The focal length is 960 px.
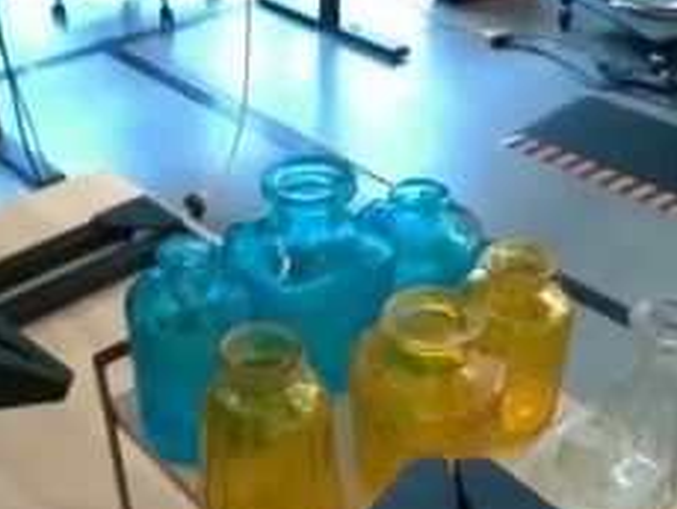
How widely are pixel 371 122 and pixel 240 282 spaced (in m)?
2.660

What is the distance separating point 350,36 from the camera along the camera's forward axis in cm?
358.3

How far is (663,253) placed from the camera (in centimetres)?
246.9

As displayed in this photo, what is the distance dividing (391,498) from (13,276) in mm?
801

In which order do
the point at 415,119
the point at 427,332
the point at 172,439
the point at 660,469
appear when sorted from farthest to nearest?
1. the point at 415,119
2. the point at 172,439
3. the point at 427,332
4. the point at 660,469

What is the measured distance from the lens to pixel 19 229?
917mm

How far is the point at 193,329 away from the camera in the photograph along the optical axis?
43.9 cm

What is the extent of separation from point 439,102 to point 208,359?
285.4 cm

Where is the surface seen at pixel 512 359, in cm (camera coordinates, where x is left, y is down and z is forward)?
(-8.4, 5.1, 45.6)

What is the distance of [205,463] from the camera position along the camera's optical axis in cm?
41.2

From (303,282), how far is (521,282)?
0.104 metres

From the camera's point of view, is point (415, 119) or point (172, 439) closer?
point (172, 439)

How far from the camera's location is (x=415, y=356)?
40.8 cm

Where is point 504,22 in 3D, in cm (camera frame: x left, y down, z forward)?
(-64.6, -89.4, 378.3)

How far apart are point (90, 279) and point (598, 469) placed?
1.896ft

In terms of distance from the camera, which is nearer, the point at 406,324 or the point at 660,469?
the point at 660,469

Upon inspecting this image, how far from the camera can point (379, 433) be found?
1.373ft

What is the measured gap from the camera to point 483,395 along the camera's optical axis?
16.40 inches

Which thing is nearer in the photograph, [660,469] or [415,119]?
[660,469]

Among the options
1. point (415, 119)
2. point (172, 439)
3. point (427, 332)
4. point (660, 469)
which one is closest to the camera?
point (660, 469)

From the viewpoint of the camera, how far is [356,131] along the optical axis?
9.906 feet

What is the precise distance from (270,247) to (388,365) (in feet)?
0.295

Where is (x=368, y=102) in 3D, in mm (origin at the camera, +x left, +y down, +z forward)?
(-100, -495, 3207)
